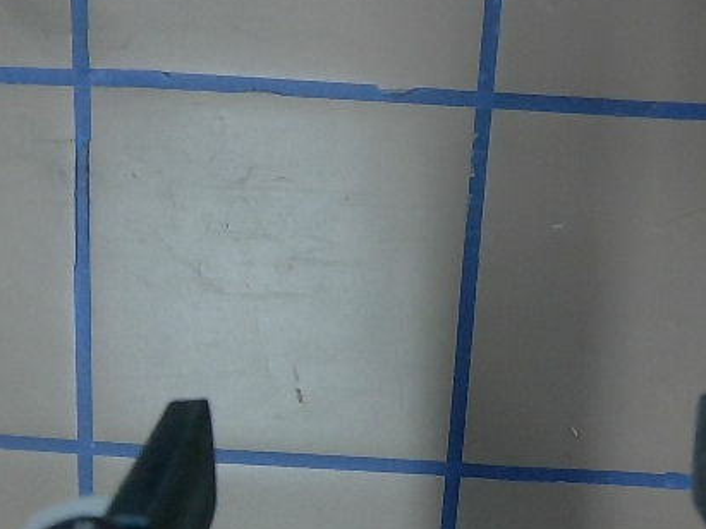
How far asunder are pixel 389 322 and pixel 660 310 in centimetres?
16.9

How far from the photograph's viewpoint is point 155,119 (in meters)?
0.483

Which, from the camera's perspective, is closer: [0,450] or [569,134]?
[569,134]

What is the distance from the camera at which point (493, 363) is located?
50.9cm

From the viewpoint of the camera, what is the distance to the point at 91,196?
0.497 m

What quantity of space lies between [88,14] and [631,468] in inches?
17.26

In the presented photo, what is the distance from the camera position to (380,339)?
509 millimetres

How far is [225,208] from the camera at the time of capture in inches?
19.45

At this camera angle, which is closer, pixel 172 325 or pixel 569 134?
pixel 569 134

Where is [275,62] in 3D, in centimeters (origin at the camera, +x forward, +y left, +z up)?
(47.1, 4.5, 11.9)

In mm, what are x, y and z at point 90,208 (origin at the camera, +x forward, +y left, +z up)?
(499, 160, 34)

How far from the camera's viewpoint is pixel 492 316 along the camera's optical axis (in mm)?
501

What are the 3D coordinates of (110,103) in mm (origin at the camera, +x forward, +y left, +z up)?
(482, 144, 96)

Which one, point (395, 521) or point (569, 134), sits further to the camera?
point (395, 521)

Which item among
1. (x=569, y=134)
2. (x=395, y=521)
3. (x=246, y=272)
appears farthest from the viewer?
(x=395, y=521)

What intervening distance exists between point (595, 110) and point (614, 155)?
2.9cm

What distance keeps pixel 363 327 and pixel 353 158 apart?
0.348ft

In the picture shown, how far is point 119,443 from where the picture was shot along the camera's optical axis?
1.762 ft

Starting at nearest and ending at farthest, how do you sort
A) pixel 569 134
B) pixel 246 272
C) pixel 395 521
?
1. pixel 569 134
2. pixel 246 272
3. pixel 395 521

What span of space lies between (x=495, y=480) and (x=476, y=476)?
13 mm

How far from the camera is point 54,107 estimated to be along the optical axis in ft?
1.591

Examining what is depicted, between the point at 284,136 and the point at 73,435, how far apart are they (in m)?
0.240

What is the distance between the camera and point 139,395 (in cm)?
52.8
